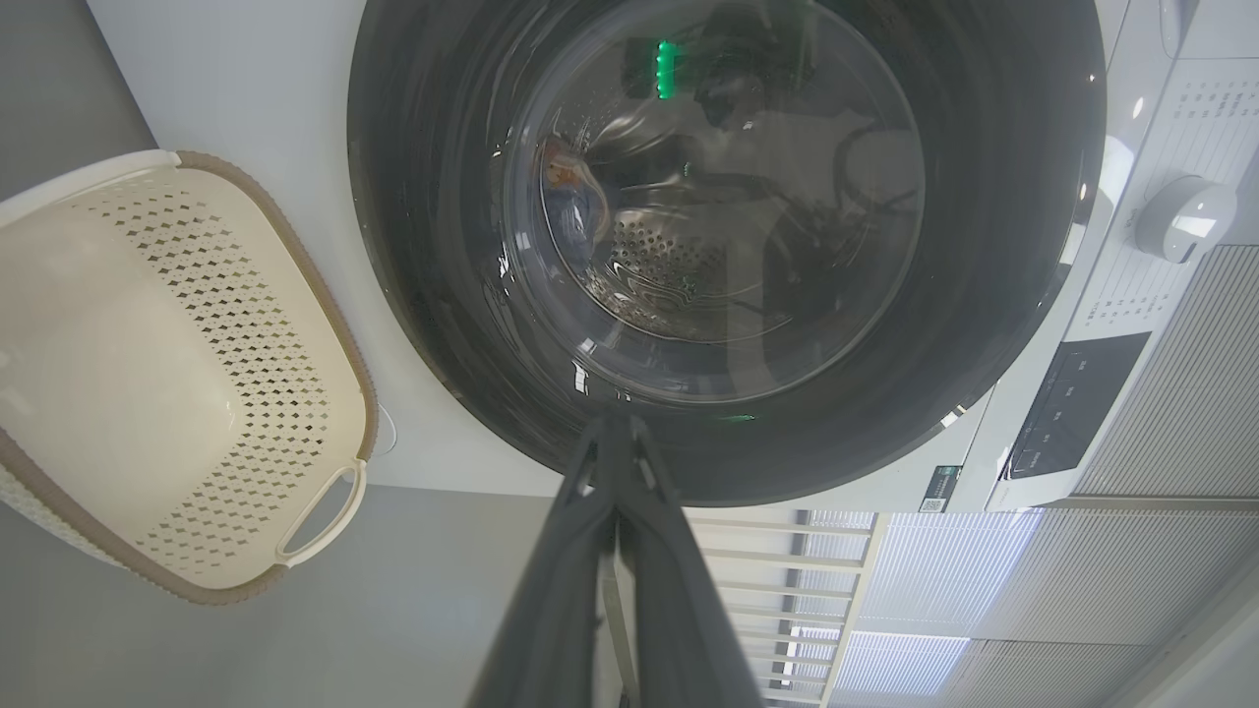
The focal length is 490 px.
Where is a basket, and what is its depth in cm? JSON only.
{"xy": [190, 401], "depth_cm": 42.2}
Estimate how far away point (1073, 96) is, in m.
0.235
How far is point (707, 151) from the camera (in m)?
0.340
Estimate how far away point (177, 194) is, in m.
0.325
